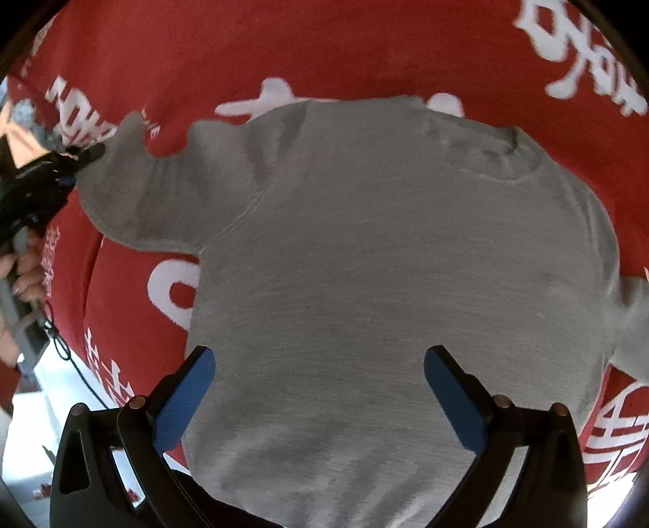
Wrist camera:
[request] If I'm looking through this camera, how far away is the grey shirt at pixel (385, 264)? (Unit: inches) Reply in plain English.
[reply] Along the camera's viewing axis, the grey shirt at pixel (385, 264) is 6.7 inches out.
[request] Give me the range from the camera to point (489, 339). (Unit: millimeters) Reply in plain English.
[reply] Measured from the camera, point (489, 339) is 147 millimeters away.
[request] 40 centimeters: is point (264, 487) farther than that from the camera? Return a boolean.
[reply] false
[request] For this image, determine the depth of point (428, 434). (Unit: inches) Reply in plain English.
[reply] The distance from the camera to point (428, 434) is 5.6 inches.
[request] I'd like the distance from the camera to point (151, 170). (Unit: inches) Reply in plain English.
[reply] Seen from the camera, point (151, 170) lies at a depth of 9.9 inches.
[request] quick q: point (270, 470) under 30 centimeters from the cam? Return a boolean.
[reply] true
